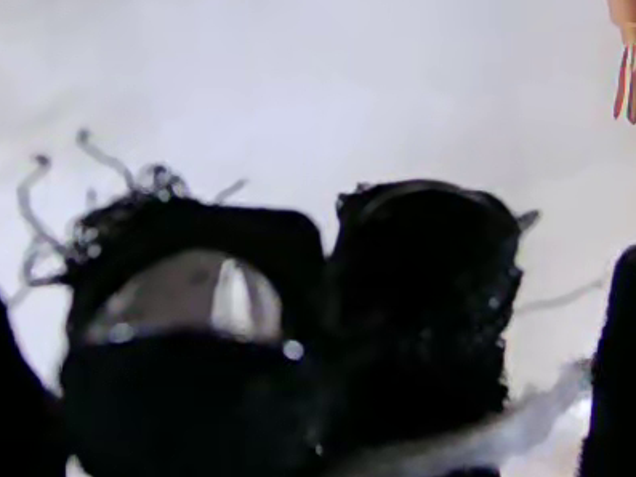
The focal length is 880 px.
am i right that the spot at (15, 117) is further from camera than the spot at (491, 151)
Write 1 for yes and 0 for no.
0
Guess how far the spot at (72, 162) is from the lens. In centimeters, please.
44.1
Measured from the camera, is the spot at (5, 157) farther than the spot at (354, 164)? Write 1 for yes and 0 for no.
0
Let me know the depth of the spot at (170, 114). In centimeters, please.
46.6
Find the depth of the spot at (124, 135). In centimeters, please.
45.4
